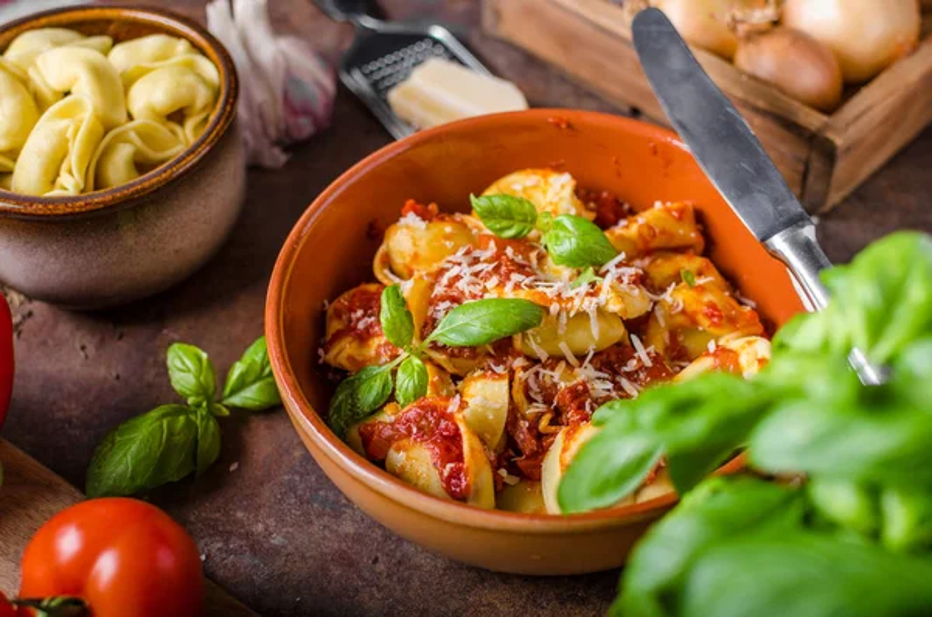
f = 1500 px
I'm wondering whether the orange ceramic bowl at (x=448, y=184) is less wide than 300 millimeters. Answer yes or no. yes
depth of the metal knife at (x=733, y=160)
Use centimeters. It's about 54.3 centimeters away.
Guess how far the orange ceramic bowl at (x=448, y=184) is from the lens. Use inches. That's 23.3 inches.
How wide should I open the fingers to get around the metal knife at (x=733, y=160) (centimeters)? Approximately 2.2 centimeters.
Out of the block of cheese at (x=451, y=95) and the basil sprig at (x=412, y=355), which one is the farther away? My answer is the block of cheese.
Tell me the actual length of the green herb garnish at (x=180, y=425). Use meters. It's 0.084 meters long.
